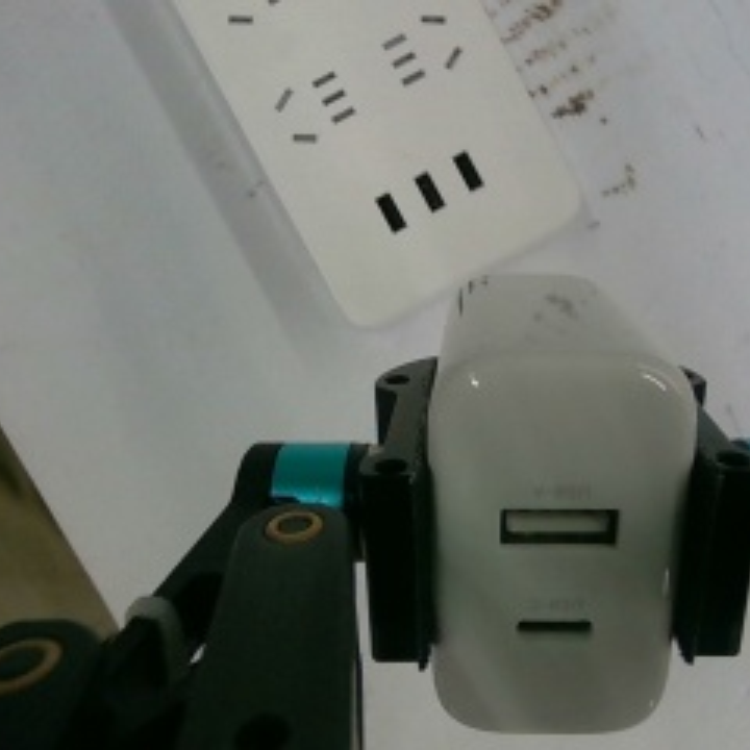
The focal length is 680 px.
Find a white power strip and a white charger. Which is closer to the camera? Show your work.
White power strip: at (373, 89), depth ≈ 21.4 cm
White charger: at (560, 445), depth ≈ 7.9 cm
Depths: 7.9 < 21.4
Answer: white charger
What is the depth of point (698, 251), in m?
0.249
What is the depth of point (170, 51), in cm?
24.0
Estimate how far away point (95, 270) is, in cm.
24.4
